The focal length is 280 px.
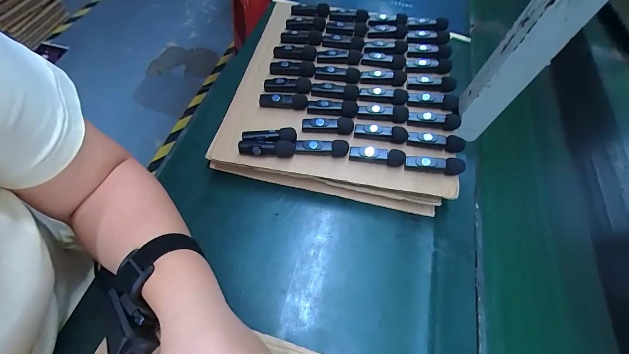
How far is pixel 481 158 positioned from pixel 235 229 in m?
0.342

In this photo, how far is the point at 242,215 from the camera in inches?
13.63

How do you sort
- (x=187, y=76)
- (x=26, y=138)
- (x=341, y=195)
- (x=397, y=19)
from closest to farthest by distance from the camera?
(x=26, y=138)
(x=341, y=195)
(x=397, y=19)
(x=187, y=76)

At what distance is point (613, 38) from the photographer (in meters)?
0.524

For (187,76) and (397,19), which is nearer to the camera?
(397,19)

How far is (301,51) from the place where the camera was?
0.421 metres

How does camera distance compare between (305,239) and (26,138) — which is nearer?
(26,138)

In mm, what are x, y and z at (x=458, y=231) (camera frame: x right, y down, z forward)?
(178, 68, 348)

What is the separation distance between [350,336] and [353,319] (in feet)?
0.054

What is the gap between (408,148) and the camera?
35.5cm

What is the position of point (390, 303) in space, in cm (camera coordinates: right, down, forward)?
(8.2, 13.8, 30.5)

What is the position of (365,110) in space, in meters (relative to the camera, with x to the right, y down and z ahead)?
(0.065, -0.085, 0.361)

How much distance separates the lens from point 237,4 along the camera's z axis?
1246 millimetres

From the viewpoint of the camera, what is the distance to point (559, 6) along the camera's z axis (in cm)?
24.4

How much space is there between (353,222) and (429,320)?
131 millimetres

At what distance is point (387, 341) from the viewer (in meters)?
0.287

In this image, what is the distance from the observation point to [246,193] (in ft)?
1.194

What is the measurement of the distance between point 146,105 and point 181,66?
0.830ft

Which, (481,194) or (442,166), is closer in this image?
(442,166)

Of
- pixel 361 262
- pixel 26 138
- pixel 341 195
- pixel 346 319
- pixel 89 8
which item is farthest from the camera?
pixel 89 8

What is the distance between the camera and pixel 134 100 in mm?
1330

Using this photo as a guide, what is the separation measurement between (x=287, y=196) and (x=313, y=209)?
3.9 cm

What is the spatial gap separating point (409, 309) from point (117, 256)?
0.988 ft
